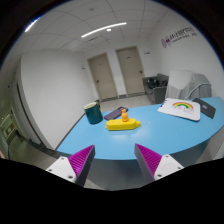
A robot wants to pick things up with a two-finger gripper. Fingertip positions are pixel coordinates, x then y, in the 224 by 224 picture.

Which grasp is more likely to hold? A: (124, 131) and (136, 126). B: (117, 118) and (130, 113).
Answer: B

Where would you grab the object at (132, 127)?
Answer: [[118, 118], [129, 113]]

